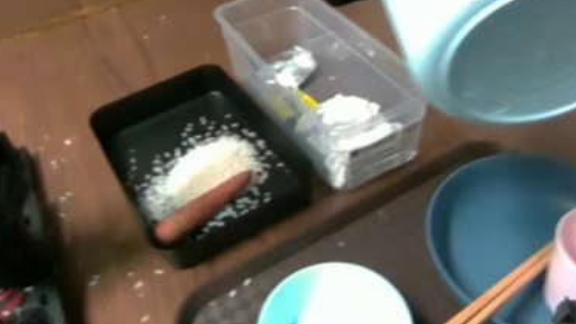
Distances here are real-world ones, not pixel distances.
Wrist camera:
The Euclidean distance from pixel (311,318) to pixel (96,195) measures 30.4cm.
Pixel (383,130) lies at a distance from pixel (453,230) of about 12.3cm.
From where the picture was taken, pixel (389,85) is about 58.1cm away.
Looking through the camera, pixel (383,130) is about 52.4cm away.
